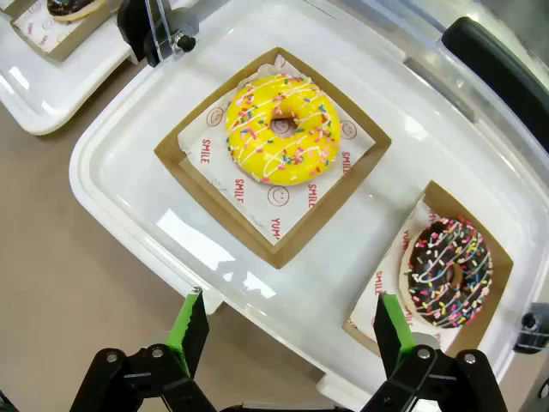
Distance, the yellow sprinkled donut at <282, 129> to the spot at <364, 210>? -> The real-world distance between the yellow sprinkled donut at <282, 129> and the spot at <364, 210> is approximately 97 mm.
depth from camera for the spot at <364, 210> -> The range from the camera to the spot at <364, 210> is 256 mm.
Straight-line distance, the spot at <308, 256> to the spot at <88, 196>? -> Between the spot at <308, 256> and the spot at <88, 196>, the distance is 182 mm.
